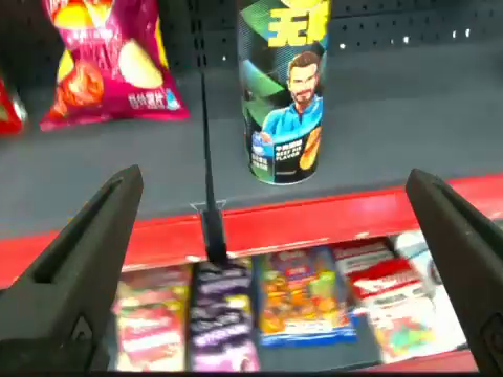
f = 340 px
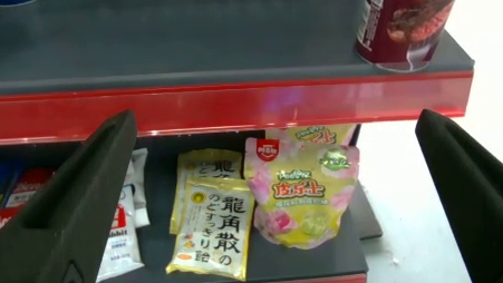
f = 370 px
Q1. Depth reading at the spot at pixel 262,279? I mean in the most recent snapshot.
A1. Approximately 0.633 metres.

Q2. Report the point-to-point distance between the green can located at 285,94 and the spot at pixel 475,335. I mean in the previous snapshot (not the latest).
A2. Approximately 0.185 metres.

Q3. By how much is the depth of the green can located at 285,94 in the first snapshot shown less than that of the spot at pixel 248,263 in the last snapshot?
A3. 0.412 metres.

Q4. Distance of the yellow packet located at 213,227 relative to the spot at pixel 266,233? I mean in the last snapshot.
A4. Approximately 0.096 metres.

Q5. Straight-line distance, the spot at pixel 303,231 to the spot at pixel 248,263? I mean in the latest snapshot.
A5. Approximately 0.111 metres.

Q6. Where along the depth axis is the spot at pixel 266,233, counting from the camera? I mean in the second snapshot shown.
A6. Approximately 0.675 metres.

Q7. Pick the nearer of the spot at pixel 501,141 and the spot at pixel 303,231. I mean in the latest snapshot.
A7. The spot at pixel 303,231.

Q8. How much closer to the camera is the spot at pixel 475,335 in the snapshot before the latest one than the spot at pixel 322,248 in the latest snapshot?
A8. 0.590 metres.

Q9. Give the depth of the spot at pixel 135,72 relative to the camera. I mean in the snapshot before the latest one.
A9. Approximately 0.363 metres.

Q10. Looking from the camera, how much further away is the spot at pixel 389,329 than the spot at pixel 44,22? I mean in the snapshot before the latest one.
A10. Approximately 0.153 metres.

